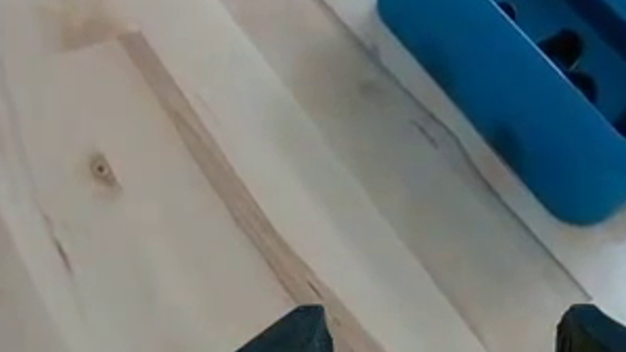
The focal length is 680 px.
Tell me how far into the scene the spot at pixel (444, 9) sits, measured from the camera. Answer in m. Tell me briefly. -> Estimated at 0.309 metres.
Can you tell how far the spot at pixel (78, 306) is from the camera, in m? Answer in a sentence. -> The depth is 0.253 metres.
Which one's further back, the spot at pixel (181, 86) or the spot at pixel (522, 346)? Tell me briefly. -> Probably the spot at pixel (181, 86).
